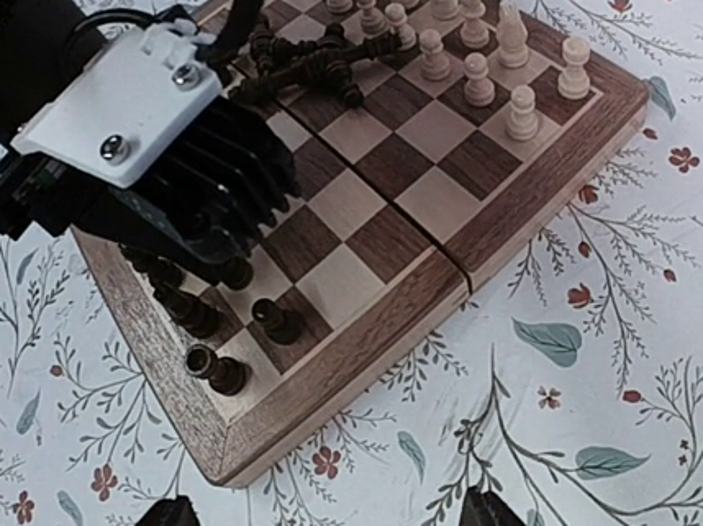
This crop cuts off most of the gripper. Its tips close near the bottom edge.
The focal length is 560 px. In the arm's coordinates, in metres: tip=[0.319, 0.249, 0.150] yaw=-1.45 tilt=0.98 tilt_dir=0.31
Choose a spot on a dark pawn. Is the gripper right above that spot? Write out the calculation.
Dark pawn: at (225, 372)
Going straight down, the gripper lands at: (416, 521)
Offset right in the image ≈ -0.071 m
Offset up in the image ≈ 0.064 m
Image right, in the arm's axes = (cos(yaw), sin(yaw)) = (cos(-1.45), sin(-1.45)) = (0.121, -0.993)
Image up, in the arm's axes = (-sin(yaw), cos(yaw)) = (0.993, 0.121)
Move = offset right × image right + offset up × image up = -0.071 × (0.121, -0.993) + 0.064 × (0.993, 0.121) = (0.055, 0.078) m
Goal = tip + move = (0.319, 0.249) + (0.055, 0.078) = (0.374, 0.327) m
Length of the move = √(0.055² + 0.078²) = 0.095 m
Lined up (within 0.02 m)? 0.095 ≥ 0.02, so no
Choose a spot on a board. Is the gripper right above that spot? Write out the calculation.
Board: at (421, 199)
Going straight down, the gripper lands at: (416, 521)
Offset right in the image ≈ 0.018 m
Offset up in the image ≈ 0.140 m
Image right, in the arm's axes = (cos(yaw), sin(yaw)) = (cos(-1.45), sin(-1.45)) = (0.121, -0.993)
Image up, in the arm's axes = (-sin(yaw), cos(yaw)) = (0.993, 0.121)
Move = offset right × image right + offset up × image up = 0.018 × (0.121, -0.993) + 0.140 × (0.993, 0.121) = (0.141, -0.001) m
Goal = tip + move = (0.319, 0.249) + (0.141, -0.001) = (0.460, 0.248) m
Length of the move = √(0.141² + (-0.001)²) = 0.141 m
Lined up (within 0.02 m)? 0.141 ≥ 0.02, so no
